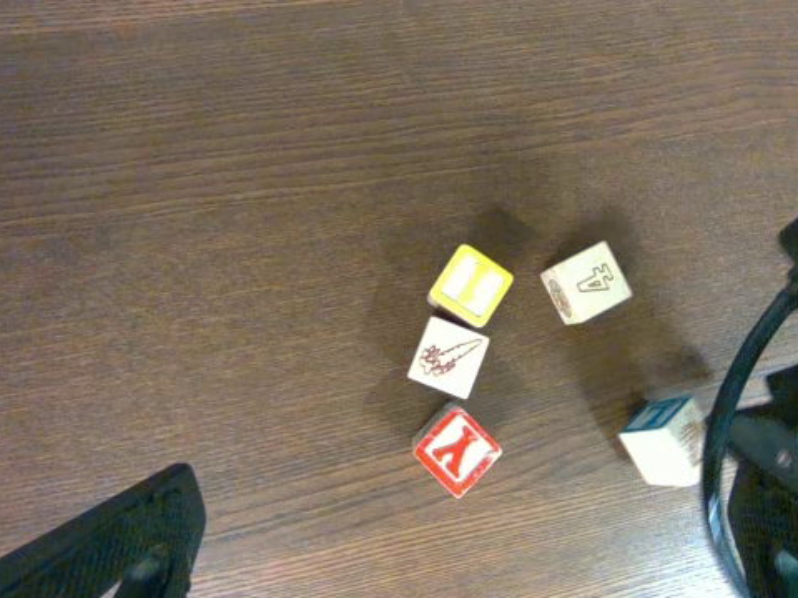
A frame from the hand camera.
the red-bordered cube at column 456, row 449 forward offset from the gripper tips along the tool axis: 0.120 meters
the red drawing at column 433, row 366 horizontal side vs hand: left
the plain pale cube at column 586, row 283 forward separation from the jaw tips along the tool axis: 0.167 meters
lateral correction for the plain pale cube at column 586, row 283: right
viewer distance to the red drawing at column 433, row 366: 0.248 meters
